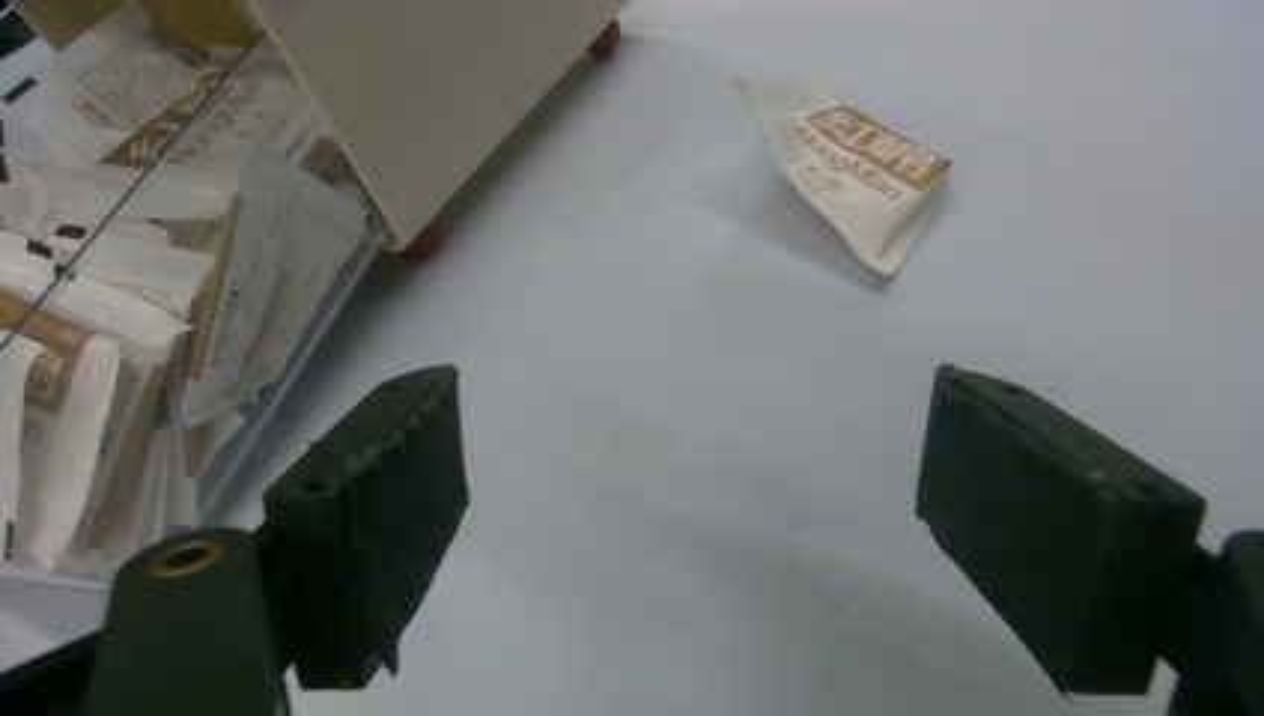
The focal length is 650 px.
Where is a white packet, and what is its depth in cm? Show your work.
Pixel: (866, 174)
Endpoints: (762, 125), (925, 224)
Apparent size = sqrt((925 - 762)^2 + (224 - 125)^2) = 191 px
Real size ≈ 5.2 cm
Depth = focal length * real size / apparent size = 650 * 5.2 / 191 = 17.7 cm
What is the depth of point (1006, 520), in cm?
7.8
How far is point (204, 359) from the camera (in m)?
0.15
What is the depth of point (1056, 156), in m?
0.19
